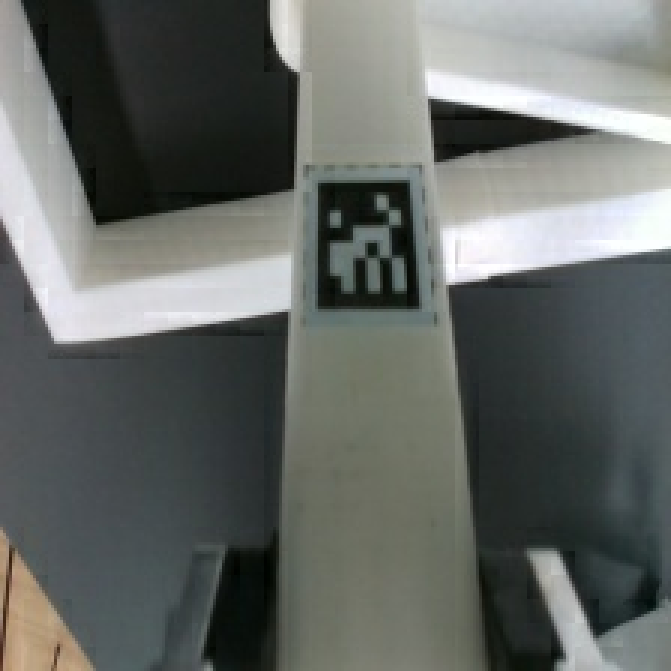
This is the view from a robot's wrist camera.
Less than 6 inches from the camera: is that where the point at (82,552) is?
No.

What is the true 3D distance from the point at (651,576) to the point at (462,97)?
13.6 inches.

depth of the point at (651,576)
15.9 inches.

